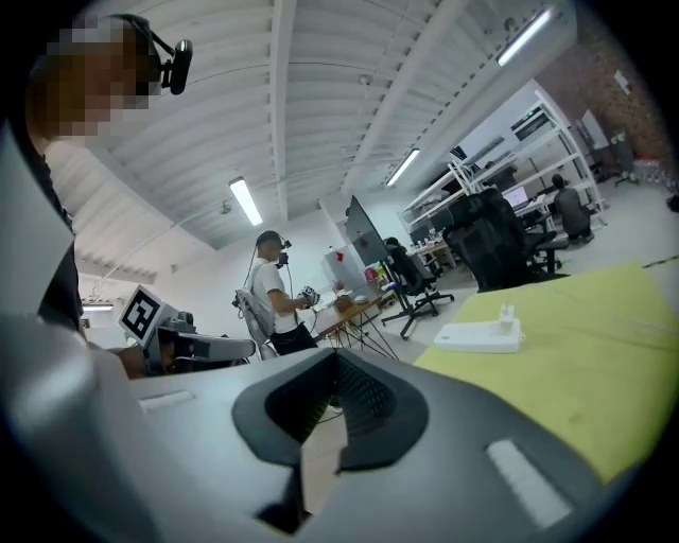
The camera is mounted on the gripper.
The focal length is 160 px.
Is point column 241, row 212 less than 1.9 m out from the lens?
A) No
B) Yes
A
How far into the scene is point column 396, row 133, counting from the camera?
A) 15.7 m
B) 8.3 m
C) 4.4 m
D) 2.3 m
D
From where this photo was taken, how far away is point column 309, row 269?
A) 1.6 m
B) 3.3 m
B
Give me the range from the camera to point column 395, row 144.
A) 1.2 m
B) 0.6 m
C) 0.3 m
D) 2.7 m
D
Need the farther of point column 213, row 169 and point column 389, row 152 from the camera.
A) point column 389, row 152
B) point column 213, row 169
A
